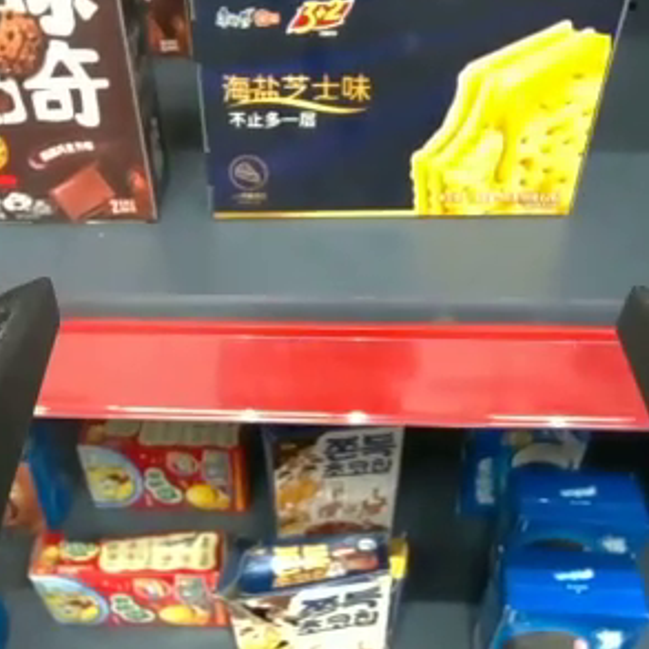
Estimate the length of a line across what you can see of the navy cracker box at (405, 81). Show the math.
Real size ≈ 16.1 cm
Edges: (198, 83), (606, 80)
Size in the image = √((606 − 198)² + (83 − 80)²) = 408 px
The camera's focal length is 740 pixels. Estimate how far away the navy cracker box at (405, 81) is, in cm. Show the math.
Distance = focal length × real size ÷ size in the image = 740 × 16.1 ÷ 408 = 29.2 cm
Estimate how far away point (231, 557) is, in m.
0.483
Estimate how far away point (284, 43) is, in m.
0.277
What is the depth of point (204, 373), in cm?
28.6
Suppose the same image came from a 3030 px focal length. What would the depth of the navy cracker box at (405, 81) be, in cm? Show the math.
Distance = focal length × real size ÷ size in the image = 3030 × 16.1 ÷ 408 = 119.6 cm
